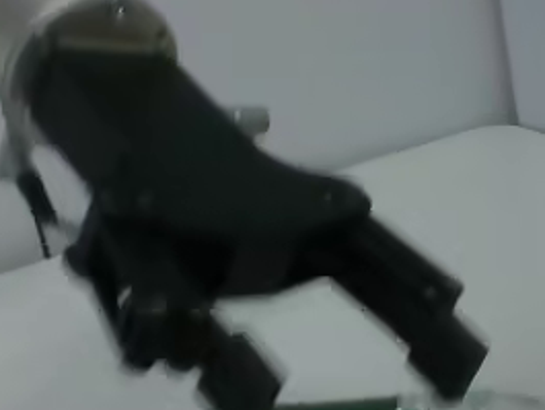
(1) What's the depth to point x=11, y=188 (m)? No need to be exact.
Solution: Approximately 0.85 metres.
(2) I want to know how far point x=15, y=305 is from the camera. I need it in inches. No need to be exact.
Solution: Maybe 31 inches.
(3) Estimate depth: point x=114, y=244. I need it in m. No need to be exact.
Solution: It's roughly 0.33 metres from the lens.
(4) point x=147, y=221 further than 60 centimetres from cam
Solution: No.
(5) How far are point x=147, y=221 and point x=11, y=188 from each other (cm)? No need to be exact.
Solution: My estimate is 54 centimetres.
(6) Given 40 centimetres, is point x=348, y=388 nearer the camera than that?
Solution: No.
